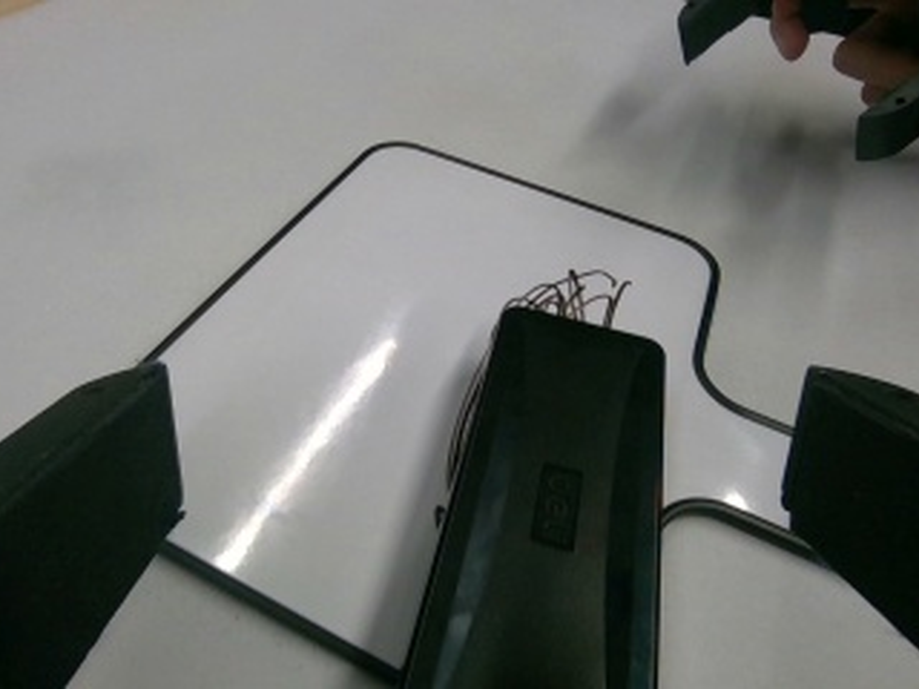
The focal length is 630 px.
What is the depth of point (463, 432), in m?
0.19
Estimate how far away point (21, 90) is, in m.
0.31
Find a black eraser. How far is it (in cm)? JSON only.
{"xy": [549, 503], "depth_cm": 14.5}
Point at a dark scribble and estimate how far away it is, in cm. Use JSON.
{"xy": [572, 294], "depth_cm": 23.5}
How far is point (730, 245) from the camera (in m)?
0.27
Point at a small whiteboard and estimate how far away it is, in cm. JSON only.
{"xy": [392, 271], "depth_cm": 23.6}
